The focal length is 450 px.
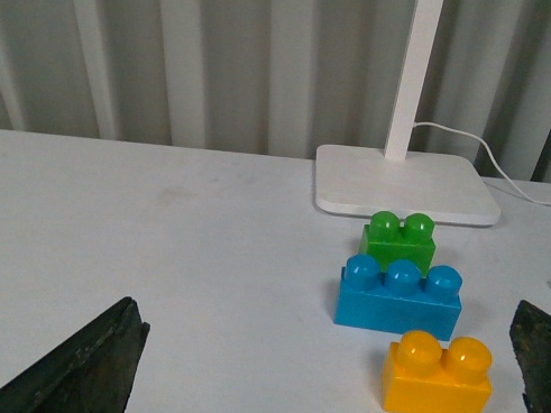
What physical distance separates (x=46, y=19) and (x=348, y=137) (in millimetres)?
477

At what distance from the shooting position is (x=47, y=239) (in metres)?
0.460

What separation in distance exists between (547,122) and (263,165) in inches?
15.35

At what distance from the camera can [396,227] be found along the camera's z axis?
0.409 meters

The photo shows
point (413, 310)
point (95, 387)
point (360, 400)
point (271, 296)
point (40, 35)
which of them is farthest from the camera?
point (40, 35)

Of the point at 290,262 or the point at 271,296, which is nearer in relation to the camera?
the point at 271,296

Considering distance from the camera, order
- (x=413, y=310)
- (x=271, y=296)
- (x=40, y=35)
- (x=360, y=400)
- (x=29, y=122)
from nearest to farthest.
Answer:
(x=360, y=400) → (x=413, y=310) → (x=271, y=296) → (x=40, y=35) → (x=29, y=122)

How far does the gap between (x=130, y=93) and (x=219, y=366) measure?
0.515m

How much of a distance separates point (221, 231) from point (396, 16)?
14.42 inches

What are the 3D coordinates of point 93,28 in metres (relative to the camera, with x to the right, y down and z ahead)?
(-0.252, -0.246, 0.634)

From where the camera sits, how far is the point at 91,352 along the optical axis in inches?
3.02

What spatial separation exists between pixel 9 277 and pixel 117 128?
0.363m

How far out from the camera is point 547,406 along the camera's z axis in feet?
0.279

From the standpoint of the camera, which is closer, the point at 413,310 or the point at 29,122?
the point at 413,310

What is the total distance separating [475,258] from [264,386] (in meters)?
0.272

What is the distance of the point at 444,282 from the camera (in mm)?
336

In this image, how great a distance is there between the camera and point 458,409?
287 millimetres

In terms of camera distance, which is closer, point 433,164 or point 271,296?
point 271,296

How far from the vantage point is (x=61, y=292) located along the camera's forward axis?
1.288 feet

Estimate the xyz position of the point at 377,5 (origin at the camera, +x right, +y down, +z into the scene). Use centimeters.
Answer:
(13.5, -26.6, 60.3)

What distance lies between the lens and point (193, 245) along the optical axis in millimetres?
463

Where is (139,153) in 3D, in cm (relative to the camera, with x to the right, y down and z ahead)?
(-19.6, -7.7, 65.5)

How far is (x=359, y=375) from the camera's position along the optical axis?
32.5cm
